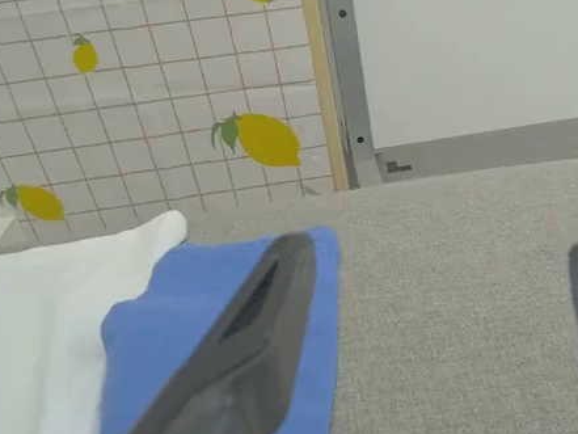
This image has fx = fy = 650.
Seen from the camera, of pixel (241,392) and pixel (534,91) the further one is pixel (534,91).
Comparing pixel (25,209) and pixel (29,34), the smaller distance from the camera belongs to pixel (29,34).
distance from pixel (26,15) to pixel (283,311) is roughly 891 millimeters
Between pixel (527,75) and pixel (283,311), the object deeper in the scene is pixel (527,75).
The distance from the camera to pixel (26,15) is 880 millimeters.
